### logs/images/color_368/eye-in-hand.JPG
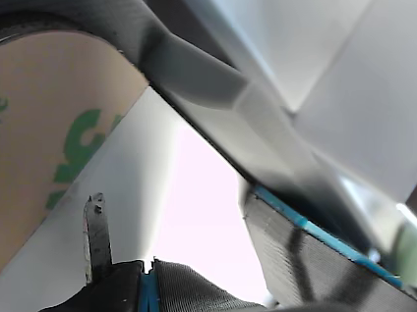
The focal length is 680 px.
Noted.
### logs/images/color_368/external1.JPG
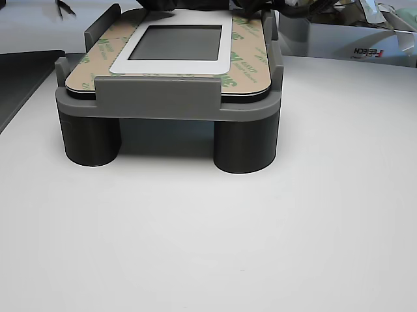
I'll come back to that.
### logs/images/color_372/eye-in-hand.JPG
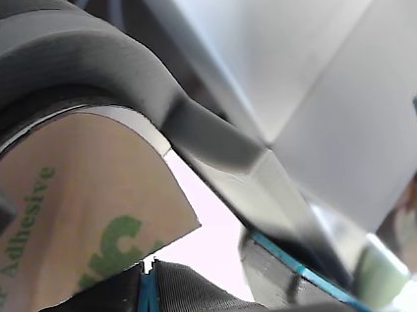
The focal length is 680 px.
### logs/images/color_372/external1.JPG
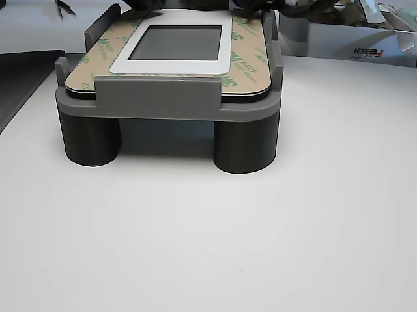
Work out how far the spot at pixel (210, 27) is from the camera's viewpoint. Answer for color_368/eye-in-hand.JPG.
11.3 inches
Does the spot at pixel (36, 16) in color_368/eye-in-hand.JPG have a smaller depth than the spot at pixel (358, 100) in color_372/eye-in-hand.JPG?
yes
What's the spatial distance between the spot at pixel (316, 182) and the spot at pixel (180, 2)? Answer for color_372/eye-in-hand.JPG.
5.1 inches
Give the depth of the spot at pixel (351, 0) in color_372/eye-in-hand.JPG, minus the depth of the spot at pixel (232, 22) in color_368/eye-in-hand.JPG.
2.6 inches
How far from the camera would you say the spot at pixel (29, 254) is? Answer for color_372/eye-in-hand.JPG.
4.5 inches
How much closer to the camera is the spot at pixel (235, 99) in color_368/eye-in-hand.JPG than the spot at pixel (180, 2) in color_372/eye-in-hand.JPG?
6.1 inches
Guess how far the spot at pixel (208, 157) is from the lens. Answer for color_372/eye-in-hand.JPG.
5.1 inches
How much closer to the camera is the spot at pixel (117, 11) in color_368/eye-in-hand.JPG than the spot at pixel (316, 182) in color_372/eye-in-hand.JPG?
9.3 inches
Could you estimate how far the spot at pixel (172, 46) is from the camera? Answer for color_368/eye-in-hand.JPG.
4.8 inches
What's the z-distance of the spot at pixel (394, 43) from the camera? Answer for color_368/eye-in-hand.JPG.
13.2 inches
